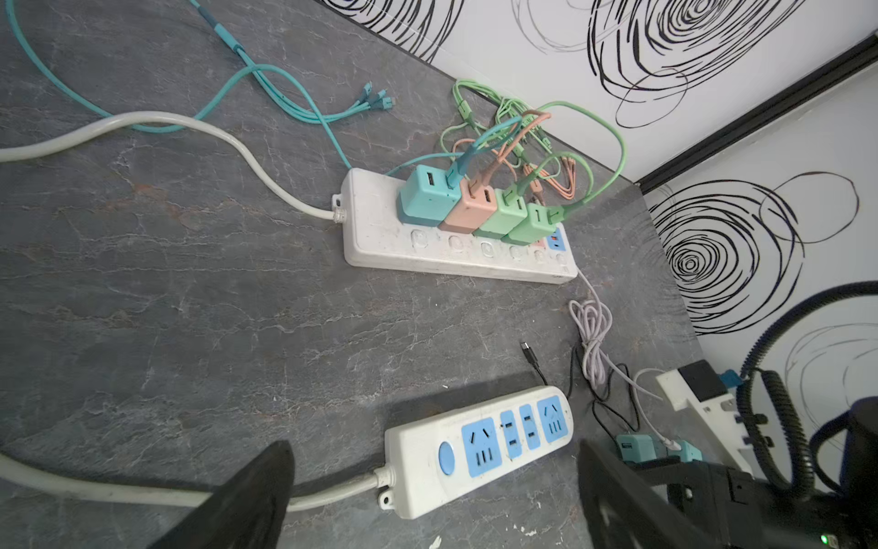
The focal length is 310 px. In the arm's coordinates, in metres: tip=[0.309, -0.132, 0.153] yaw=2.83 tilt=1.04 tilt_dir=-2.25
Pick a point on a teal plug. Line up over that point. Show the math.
Teal plug: pixel (428, 197)
Spot straight below the gripper: (321, 445)
Offset right in the image ≈ 0.039 m
Offset up in the image ≈ 0.166 m
Image right, in the arm's axes = (cos(yaw), sin(yaw)) = (cos(2.83), sin(2.83)) = (-0.952, 0.307)
Image up, in the arm's axes = (-sin(yaw), cos(yaw)) = (-0.307, -0.952)
Move = offset right × image right + offset up × image up = 0.039 × (-0.952, 0.307) + 0.166 × (-0.307, -0.952) = (-0.088, -0.146) m
Target = tip + move = (0.309, -0.132) + (-0.088, -0.146) = (0.221, -0.278) m
Length of the move = √((-0.088)² + (-0.146)²) = 0.170 m
Lined up before moving (within 0.02 m)? 0.170 ≥ 0.02, so no
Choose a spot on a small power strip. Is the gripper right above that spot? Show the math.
Small power strip: pixel (449, 452)
Spot straight below the gripper: (321, 445)
Offset right in the image ≈ 0.086 m
Offset up in the image ≈ -0.005 m
Image right, in the arm's axes = (cos(yaw), sin(yaw)) = (cos(2.83), sin(2.83)) = (-0.952, 0.307)
Image up, in the arm's axes = (-sin(yaw), cos(yaw)) = (-0.307, -0.952)
Move = offset right × image right + offset up × image up = 0.086 × (-0.952, 0.307) + (-0.005) × (-0.307, -0.952) = (-0.080, 0.031) m
Target = tip + move = (0.309, -0.132) + (-0.080, 0.031) = (0.229, -0.101) m
Length of the move = √((-0.080)² + 0.031²) = 0.086 m
Lined up (within 0.02 m)? 0.086 ≥ 0.02, so no
